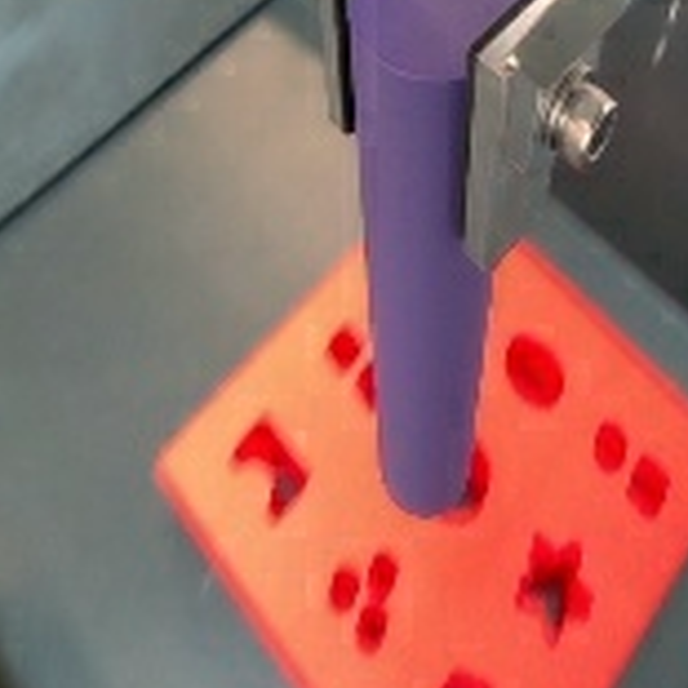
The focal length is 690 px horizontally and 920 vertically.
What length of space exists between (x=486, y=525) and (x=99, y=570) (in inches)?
8.91

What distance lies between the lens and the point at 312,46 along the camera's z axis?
22.86 inches

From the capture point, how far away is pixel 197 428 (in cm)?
39.8

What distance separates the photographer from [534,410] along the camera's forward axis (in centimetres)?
38.7

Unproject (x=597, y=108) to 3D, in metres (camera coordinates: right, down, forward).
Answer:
(0.040, -0.028, 0.105)

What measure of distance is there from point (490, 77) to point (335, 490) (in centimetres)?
29.0

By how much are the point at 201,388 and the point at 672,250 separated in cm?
31.6

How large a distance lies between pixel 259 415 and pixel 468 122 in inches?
11.36

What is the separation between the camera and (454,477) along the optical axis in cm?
22.9

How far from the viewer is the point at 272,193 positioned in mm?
524

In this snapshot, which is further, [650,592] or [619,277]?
[619,277]

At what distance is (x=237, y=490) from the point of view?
382 millimetres

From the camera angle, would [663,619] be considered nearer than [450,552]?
No

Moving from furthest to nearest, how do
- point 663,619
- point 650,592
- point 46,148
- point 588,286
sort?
point 46,148, point 588,286, point 663,619, point 650,592

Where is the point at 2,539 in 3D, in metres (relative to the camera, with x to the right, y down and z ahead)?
(-0.203, 0.087, 0.435)

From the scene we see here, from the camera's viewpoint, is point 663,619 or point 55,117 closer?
point 663,619

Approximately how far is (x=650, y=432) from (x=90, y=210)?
1.327 feet

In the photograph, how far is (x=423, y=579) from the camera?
357 millimetres

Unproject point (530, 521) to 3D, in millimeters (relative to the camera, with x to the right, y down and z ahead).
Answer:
(99, 70, 364)

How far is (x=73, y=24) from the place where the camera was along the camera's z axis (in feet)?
1.751

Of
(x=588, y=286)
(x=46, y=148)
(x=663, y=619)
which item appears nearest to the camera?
(x=663, y=619)

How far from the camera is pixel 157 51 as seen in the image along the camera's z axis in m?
0.565

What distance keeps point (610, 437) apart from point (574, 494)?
0.039 meters
